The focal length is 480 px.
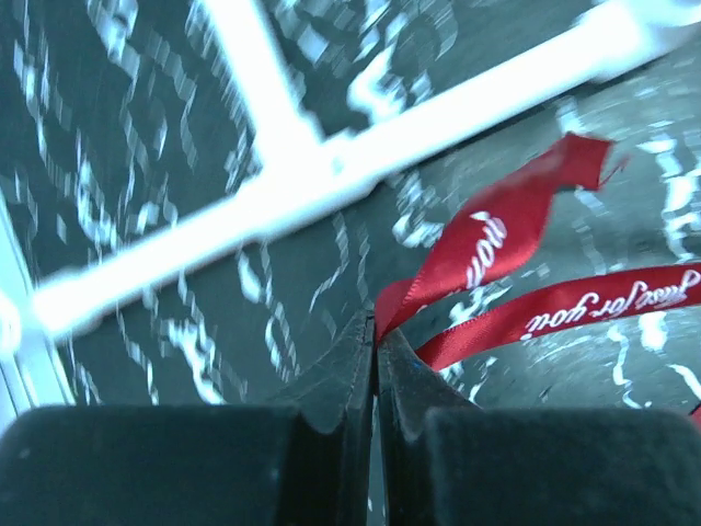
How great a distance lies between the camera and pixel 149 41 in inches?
11.54

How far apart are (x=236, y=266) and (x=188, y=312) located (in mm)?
44

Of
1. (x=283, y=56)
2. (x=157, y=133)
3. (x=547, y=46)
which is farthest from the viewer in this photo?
(x=157, y=133)

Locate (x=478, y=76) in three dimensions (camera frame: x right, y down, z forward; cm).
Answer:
(6.8, -9.9, 24.8)

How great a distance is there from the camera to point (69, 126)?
31.1 cm

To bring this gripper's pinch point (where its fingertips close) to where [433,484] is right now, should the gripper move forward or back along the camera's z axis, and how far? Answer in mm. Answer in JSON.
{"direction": "back", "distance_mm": 118}

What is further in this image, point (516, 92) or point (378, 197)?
point (378, 197)

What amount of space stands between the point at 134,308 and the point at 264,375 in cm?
9.6

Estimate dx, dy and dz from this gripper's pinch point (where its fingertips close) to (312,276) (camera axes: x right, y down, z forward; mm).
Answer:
(-29, -11, 130)

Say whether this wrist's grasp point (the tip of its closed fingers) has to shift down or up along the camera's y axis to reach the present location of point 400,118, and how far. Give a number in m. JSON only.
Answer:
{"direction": "up", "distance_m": 0.091}

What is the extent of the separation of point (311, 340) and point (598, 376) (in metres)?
0.16

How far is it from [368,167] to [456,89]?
57 mm

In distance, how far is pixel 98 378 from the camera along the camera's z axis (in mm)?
320

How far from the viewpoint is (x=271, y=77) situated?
0.26 metres

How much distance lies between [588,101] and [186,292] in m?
0.25

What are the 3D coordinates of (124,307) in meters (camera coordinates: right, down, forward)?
(-0.144, 0.028, 0.311)

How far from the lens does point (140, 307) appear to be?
308 millimetres

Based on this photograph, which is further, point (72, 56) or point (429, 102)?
point (72, 56)

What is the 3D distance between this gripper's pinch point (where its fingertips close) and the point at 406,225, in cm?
12.3

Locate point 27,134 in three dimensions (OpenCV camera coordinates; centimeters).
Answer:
(-20.9, -8.4, 31.9)

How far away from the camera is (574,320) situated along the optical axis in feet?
0.49

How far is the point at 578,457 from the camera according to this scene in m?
0.03

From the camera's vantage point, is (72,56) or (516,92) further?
(72,56)

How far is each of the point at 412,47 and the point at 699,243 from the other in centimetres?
18.1

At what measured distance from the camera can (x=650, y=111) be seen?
22.9 cm

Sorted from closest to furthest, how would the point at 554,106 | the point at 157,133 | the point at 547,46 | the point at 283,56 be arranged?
1. the point at 547,46
2. the point at 554,106
3. the point at 283,56
4. the point at 157,133

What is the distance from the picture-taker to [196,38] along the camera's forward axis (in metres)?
0.28
